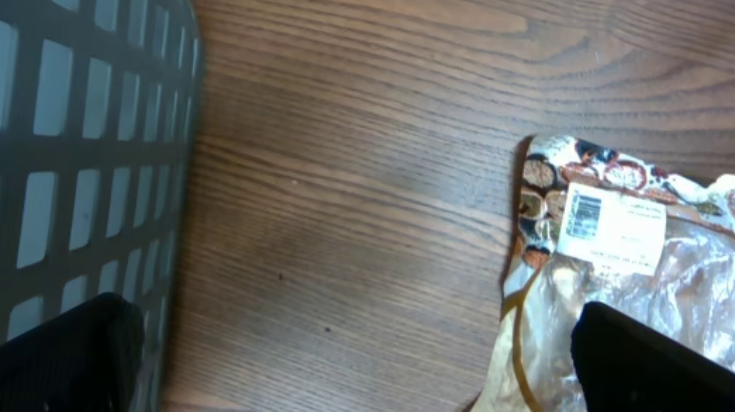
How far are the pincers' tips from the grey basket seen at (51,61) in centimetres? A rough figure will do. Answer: 11
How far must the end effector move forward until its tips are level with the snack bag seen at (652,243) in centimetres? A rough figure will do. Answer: 13
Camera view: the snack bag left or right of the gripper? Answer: right
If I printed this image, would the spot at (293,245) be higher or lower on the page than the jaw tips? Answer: higher
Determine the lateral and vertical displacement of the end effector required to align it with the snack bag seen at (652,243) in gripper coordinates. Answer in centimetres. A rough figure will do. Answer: right by 16, down by 7
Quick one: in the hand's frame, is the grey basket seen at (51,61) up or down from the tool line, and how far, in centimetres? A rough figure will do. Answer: up by 4
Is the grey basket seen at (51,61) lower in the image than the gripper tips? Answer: no
